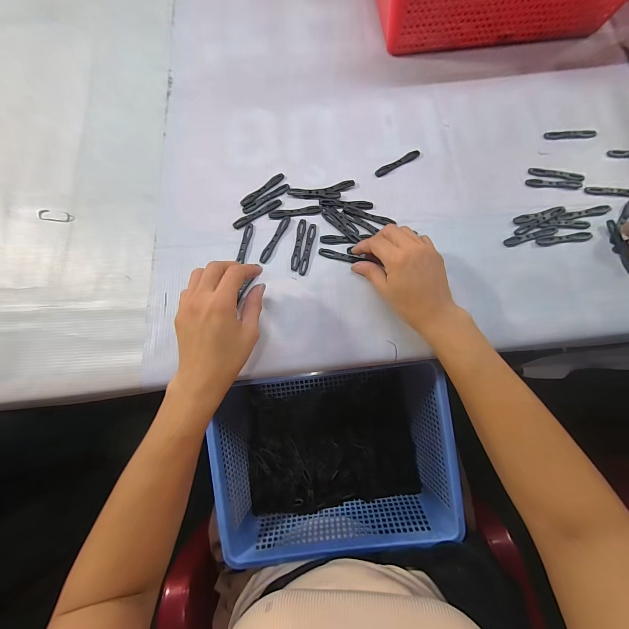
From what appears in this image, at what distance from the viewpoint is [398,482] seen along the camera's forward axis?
16.44 inches

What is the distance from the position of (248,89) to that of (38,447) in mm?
1022

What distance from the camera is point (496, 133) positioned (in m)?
0.387

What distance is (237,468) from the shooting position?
15.65 inches

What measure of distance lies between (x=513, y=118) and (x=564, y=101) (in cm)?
8.8

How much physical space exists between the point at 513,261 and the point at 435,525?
0.346 meters

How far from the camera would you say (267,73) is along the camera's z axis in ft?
1.352

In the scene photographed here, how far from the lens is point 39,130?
1.276 feet

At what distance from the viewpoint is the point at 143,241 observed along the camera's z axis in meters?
0.354

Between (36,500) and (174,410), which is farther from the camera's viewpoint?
(36,500)

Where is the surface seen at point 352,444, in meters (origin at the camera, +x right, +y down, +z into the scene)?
(0.059, 0.197, 0.428)

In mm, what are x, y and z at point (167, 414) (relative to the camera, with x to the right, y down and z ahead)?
(-129, 88, 246)

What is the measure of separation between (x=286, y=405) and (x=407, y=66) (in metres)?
0.548

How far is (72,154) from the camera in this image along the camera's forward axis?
393 millimetres

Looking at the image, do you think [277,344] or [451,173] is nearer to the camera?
[277,344]

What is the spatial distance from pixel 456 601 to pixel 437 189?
47.4 cm

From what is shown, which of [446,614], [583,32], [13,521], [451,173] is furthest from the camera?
[13,521]

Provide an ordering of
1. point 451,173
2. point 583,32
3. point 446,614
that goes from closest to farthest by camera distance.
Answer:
point 446,614 < point 451,173 < point 583,32

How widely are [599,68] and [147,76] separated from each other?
672 mm

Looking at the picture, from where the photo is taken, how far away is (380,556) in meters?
0.339

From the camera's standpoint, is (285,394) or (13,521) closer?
(285,394)

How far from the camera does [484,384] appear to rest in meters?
0.255

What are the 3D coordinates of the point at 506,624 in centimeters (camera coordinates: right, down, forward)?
(18.8, 30.3, 27.5)
